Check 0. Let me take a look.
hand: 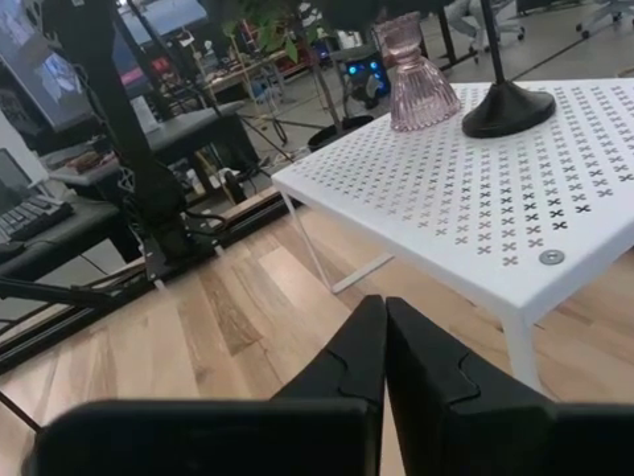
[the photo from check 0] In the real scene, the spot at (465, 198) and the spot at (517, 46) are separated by 196.6 inches, point to point.
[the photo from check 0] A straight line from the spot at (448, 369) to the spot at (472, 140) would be 11.3 inches long.
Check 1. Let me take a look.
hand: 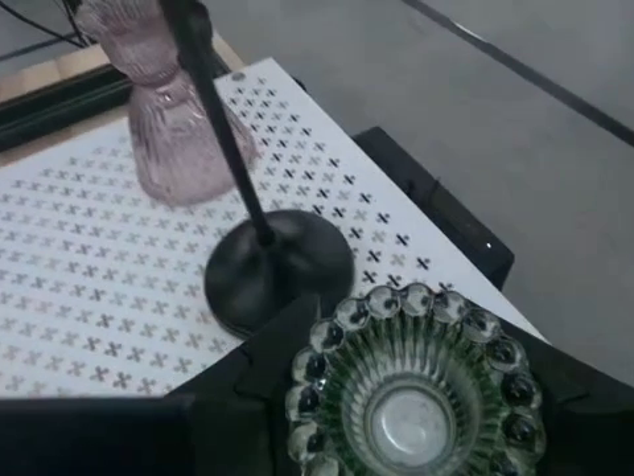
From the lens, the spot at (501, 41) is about 83.1 inches away.
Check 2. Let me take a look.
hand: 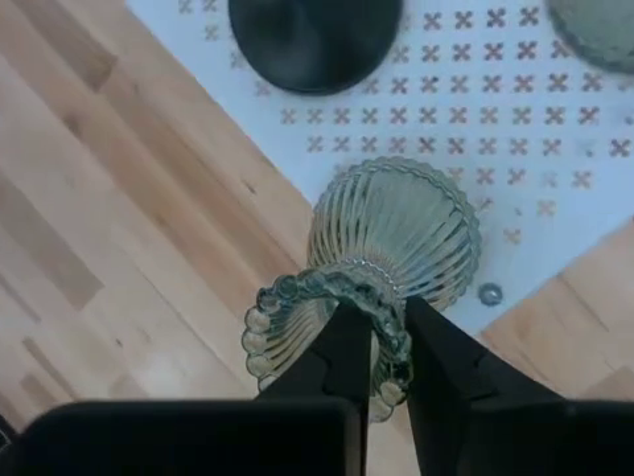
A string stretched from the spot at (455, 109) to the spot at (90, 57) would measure 13.9 inches.
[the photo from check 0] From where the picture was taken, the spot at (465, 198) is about 9.8 inches away.
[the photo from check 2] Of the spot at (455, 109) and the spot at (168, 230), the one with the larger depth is the spot at (168, 230).
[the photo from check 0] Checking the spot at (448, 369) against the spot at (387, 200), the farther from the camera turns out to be the spot at (387, 200).
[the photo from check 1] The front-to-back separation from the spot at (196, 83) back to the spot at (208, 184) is 4.5 inches.
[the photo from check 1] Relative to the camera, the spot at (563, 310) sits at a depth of 48.1 inches.
